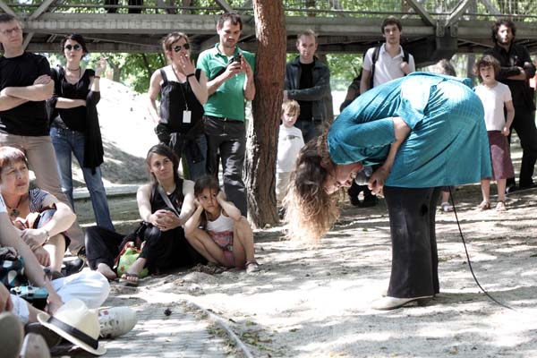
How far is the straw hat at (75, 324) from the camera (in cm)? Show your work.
Edges: (38, 313), (105, 352)
Real span ≈ 35.4 cm
Span in the image = sqrt((105 - 38)^2 + (352 - 313)^2) = 78 px
Focal length ≈ 1450 px
Distance = focal length * real span / span in the image = 1450 * 35.4 / 78 = 658.1 cm
